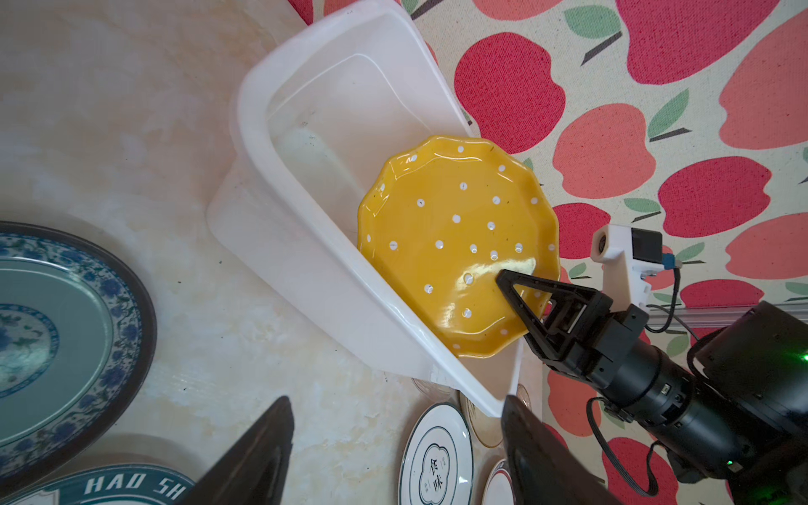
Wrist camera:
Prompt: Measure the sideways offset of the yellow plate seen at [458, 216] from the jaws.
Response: 6.4 cm right.

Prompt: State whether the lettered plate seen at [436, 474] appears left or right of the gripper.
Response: Right.

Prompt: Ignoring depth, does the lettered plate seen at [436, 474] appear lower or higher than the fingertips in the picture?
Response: Lower.

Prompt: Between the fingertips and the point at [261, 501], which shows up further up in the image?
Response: The fingertips.

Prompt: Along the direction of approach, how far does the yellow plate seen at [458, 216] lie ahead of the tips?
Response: 20.1 cm.

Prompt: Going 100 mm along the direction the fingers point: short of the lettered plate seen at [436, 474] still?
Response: Yep.

